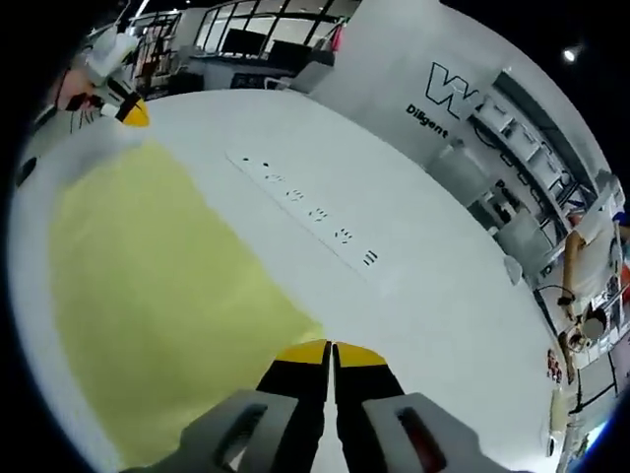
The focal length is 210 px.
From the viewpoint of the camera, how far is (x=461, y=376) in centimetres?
18.7

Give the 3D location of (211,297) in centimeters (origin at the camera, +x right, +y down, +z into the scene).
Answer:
(-9.2, 4.0, 14.3)

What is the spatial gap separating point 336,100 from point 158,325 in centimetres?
271.2

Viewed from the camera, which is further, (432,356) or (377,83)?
(377,83)

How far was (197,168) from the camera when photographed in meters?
0.23

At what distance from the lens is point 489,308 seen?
0.31 m

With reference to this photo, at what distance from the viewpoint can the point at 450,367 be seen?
0.19 metres

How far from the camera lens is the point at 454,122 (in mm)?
1610

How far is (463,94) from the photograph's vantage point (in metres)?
1.37

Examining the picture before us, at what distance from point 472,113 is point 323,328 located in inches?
72.48

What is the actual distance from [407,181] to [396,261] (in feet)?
1.01

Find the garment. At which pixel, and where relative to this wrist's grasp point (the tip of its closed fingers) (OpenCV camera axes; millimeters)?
(167,286), offset (-141, -24, 3)

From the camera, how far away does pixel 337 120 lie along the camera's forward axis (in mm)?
628

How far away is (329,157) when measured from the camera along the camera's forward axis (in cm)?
38.7

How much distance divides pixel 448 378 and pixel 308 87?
82.66 inches

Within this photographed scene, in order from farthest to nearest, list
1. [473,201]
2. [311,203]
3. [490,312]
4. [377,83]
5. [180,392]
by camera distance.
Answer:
[377,83], [473,201], [490,312], [311,203], [180,392]

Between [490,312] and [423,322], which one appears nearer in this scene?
[423,322]

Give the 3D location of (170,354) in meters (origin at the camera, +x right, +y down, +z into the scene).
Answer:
(-0.111, 0.076, 0.102)
